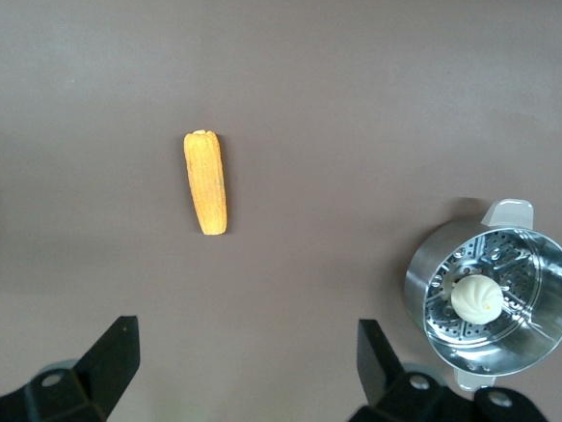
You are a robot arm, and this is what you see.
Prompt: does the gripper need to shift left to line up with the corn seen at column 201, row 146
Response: Yes.

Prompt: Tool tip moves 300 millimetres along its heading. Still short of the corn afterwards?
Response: Yes.

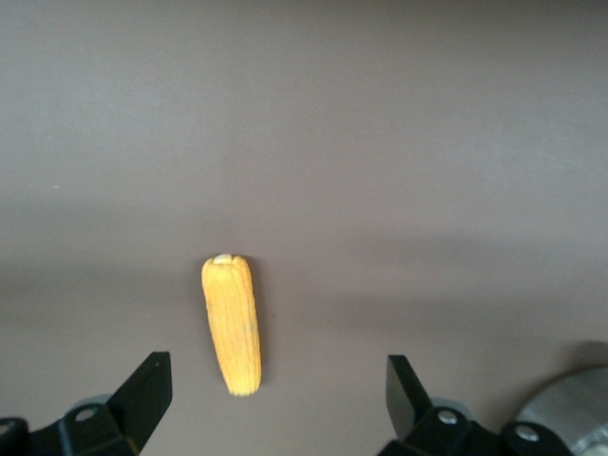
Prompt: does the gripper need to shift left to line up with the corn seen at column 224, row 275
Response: Yes.

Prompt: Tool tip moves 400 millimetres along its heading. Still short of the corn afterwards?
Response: No.

